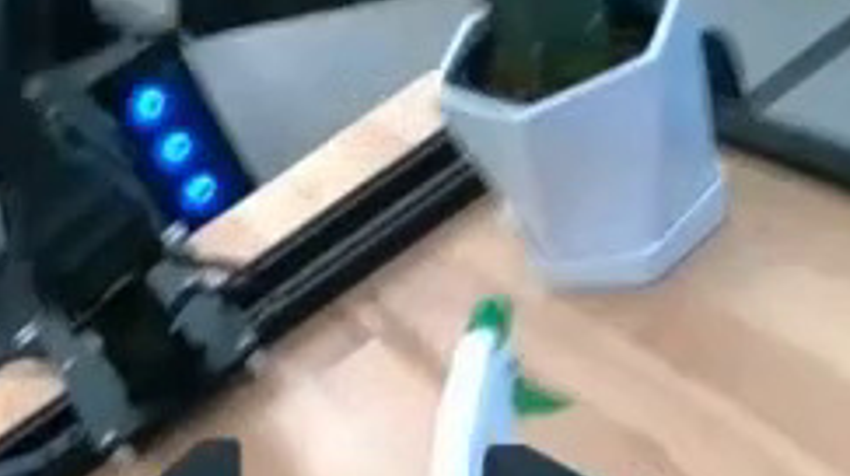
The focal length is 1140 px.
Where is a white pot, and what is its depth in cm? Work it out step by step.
Pixel: (596, 155)
Endpoints: (483, 176), (708, 97)
Size in pixels = √((708 − 483)² + (176 − 97)²) = 238 px
Actual size ≈ 12.5 cm
Depth = focal length × actual size / size in pixels = 1140 × 12.5 / 238 = 59.9 cm
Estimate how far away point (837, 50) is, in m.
2.165
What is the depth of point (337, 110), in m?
2.916
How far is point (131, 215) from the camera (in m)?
0.686
